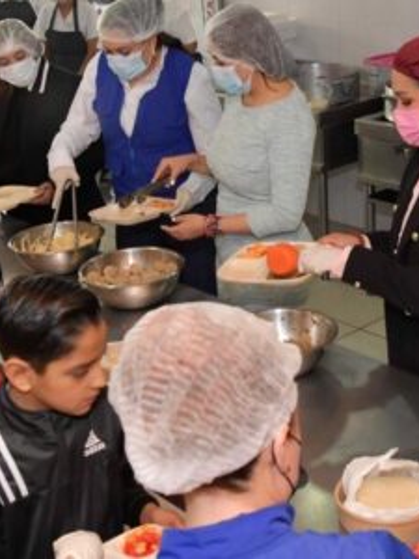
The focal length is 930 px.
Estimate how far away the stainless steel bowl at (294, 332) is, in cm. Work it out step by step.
Endpoints: (267, 309), (308, 372)
Actual size ≈ 18.6 cm
Size in the image = √((308 - 267)² + (372 - 309)²) = 75 px
Distance = focal length · actual size / size in the image = 930 · 18.6 / 75 = 230.6 cm
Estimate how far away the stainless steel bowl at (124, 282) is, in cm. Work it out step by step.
Endpoints: (77, 276), (181, 269)
Actual size ≈ 29.4 cm
Size in the image = √((181 - 77)² + (276 - 269)²) = 104 px
Distance = focal length · actual size / size in the image = 930 · 29.4 / 104 = 262.9 cm
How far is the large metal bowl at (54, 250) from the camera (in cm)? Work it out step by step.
Endpoints: (6, 244), (100, 244)
Actual size ≈ 29.5 cm
Size in the image = 100 - 6 = 94 px
Distance = focal length · actual size / size in the image = 930 · 29.5 / 94 = 291.9 cm
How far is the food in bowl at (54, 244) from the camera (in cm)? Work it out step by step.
Endpoints: (15, 245), (95, 240)
Actual size ≈ 27.0 cm
Size in the image = √((95 - 15)² + (245 - 240)²) = 80 px
Distance = focal length · actual size / size in the image = 930 · 27.0 / 80 = 313.9 cm
